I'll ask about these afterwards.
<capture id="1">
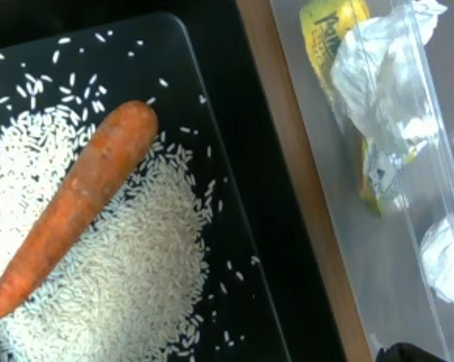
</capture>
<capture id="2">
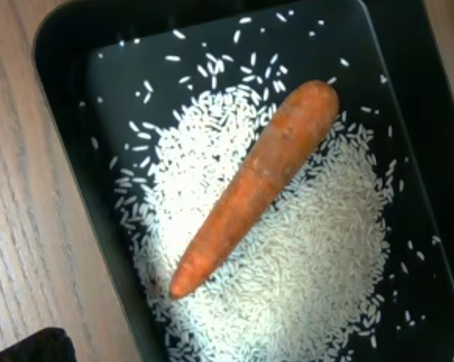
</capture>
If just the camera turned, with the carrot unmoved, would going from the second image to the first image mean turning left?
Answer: No
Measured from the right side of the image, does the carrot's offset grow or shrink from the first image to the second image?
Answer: Shrink
